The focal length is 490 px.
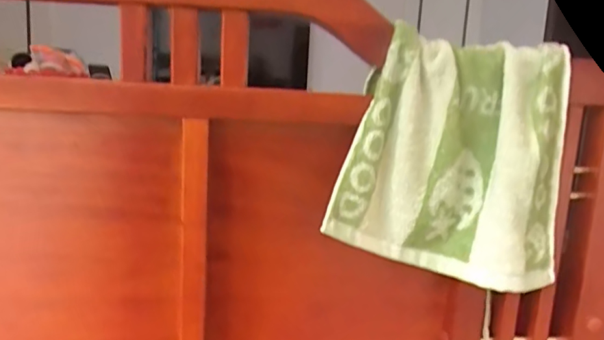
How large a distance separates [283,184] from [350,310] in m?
0.192

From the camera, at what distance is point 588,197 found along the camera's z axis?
0.586 meters

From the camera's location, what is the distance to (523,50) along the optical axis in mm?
536

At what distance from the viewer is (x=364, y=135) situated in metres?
0.515

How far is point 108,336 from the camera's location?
604 millimetres

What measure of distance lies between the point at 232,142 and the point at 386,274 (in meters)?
0.259

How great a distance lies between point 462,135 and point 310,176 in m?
0.179

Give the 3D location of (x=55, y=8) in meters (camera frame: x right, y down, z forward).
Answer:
(-0.666, -0.438, 1.317)

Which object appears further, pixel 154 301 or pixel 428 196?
pixel 154 301

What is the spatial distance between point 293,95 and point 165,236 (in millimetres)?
230

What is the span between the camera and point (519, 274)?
20.92 inches

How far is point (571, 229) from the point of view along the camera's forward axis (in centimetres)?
59.6

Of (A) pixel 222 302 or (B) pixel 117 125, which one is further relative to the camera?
(A) pixel 222 302

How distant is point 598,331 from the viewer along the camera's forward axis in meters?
0.598

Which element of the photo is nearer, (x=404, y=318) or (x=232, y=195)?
(x=232, y=195)

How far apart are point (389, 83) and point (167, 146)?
25.6 centimetres

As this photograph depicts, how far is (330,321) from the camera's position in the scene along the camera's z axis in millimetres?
631

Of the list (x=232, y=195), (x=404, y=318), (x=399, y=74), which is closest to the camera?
(x=399, y=74)

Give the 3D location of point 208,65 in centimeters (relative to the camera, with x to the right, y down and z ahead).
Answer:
(-10.9, -12.3, 57.3)

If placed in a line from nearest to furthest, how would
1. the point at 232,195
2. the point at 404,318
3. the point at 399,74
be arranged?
the point at 399,74
the point at 232,195
the point at 404,318

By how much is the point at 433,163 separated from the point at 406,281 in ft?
0.576

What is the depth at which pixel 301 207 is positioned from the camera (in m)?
0.595

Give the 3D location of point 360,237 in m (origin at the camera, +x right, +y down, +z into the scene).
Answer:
(0.064, 0.074, 0.537)
